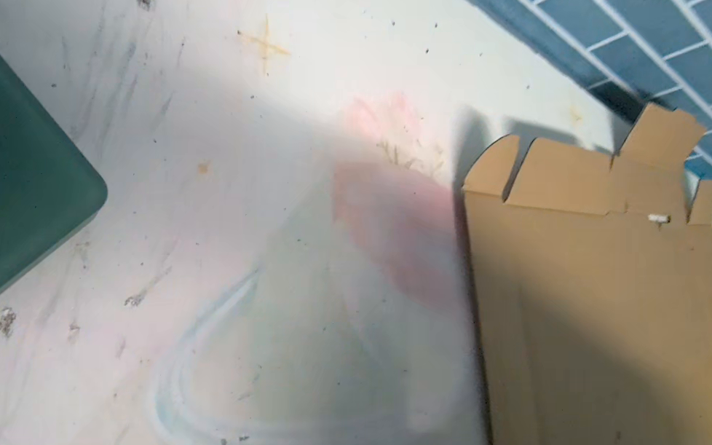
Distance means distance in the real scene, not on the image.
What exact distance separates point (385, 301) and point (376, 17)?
166 mm

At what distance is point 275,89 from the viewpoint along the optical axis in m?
0.247

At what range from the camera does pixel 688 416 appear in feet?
1.623

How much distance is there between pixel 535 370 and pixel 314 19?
25.6 centimetres

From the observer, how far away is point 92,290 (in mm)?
174

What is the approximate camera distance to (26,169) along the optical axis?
0.470 feet

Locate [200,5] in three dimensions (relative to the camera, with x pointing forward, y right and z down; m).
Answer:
(0.227, -0.075, -0.097)

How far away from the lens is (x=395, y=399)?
0.856ft

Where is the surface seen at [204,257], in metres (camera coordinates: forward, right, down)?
(0.206, -0.066, 0.014)

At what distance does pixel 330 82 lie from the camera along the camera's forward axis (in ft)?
0.897

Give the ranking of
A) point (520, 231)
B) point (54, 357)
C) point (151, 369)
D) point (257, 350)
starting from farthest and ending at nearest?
1. point (520, 231)
2. point (257, 350)
3. point (151, 369)
4. point (54, 357)

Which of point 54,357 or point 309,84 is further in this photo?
point 309,84

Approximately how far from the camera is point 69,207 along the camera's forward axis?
149 millimetres

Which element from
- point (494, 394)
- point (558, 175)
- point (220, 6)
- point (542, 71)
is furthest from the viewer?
point (542, 71)

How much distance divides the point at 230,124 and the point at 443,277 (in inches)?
6.14

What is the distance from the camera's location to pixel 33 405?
0.156m

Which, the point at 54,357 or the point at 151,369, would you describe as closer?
the point at 54,357

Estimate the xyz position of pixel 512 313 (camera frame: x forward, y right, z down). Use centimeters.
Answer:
(33.8, 10.3, 5.7)

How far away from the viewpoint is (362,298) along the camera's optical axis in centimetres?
25.9

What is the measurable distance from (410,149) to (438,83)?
0.199 feet

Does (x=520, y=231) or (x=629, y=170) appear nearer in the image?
(x=520, y=231)

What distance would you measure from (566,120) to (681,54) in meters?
0.148

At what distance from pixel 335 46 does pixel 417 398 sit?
0.189 metres
